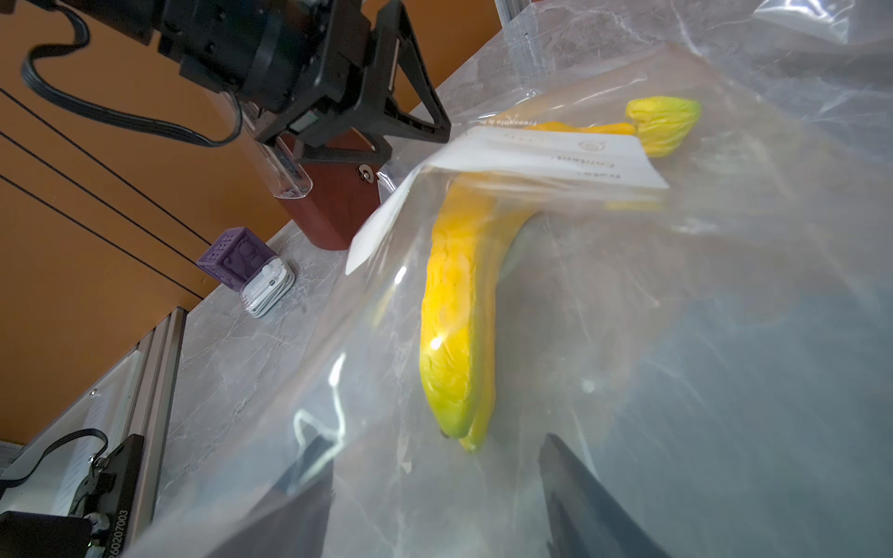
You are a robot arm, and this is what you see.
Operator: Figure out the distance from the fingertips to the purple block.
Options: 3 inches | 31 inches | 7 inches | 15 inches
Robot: 15 inches
